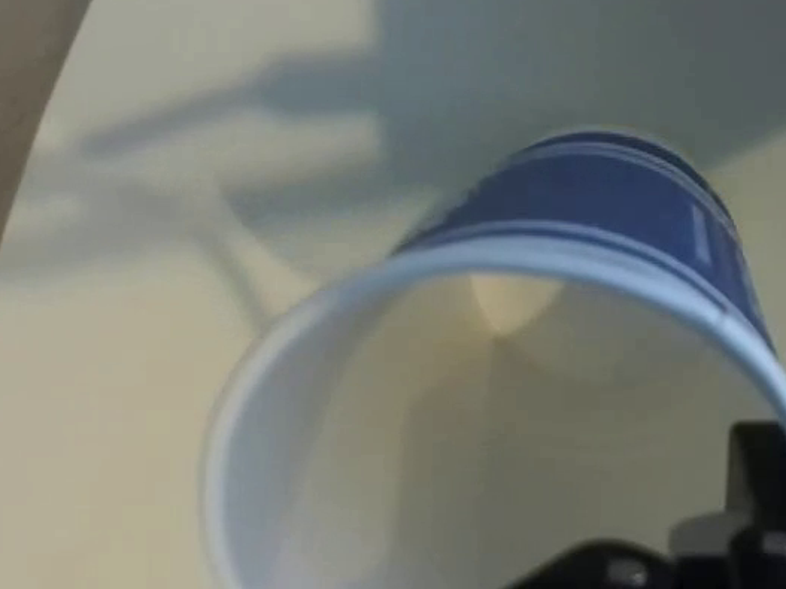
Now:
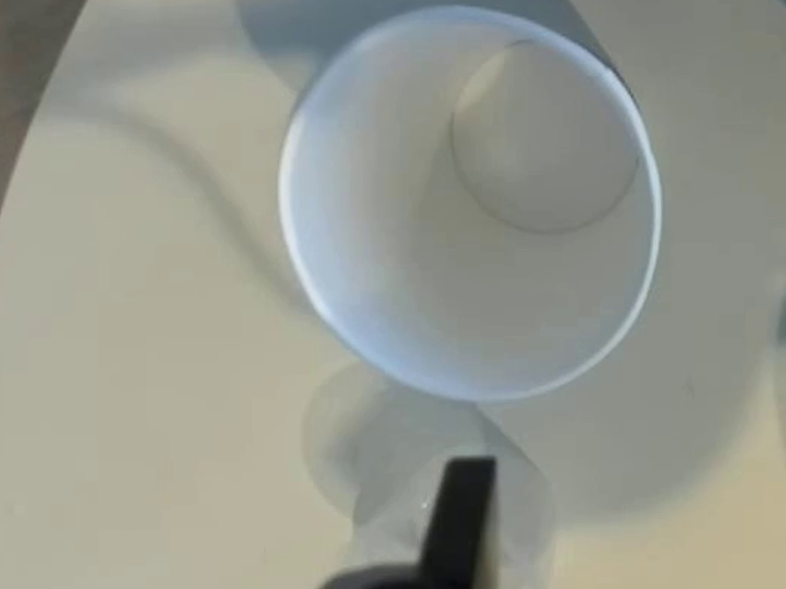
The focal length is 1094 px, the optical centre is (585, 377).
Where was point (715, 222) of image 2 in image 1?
out of view
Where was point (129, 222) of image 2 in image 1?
[111, 437]
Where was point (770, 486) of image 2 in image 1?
out of view
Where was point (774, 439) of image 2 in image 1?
out of view
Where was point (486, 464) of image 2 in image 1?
on the gripper
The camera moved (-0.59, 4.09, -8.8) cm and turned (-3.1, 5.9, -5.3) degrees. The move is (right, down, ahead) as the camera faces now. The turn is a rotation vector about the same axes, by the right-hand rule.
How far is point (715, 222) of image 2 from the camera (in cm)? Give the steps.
Match in image 1: out of view, so can't triangulate
Depth by eye ≈ 35.5 cm
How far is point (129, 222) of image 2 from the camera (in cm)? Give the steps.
Match in image 1: (111, 437)
Lens distortion: small
Corrected for the turn = (111, 437) rotated by (3.1, -5.9, 5.3) degrees = (-30, 328)
Disparity in x = -30 − 129 = -159 px
Pixels from centre = -30 − 585 = -615 px
Depth = (focal length × move right − pixels from centre × move ahead) ÷ disparity = (1094 × (-0.59) − (-615) × (-8.8)) ÷ (-159) = (-645.46 − 5412) ÷ (-159) = -6057.46 ÷ (-159) = 38.1 cm
